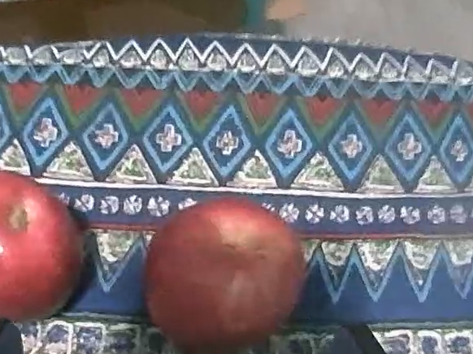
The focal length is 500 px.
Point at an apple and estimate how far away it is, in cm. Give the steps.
Location: (225, 276)
Edge pixels: (143, 294), (305, 256)
Size in pixels = √((305 − 143)² + (294 − 256)²) = 166 px
Real size ≈ 7.1 cm
Distance from the camera = focal length × real size / size in pixels = 500 × 7.1 / 166 = 21.4 cm
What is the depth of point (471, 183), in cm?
26.0
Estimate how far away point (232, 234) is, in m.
0.209
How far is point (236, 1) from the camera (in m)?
0.457
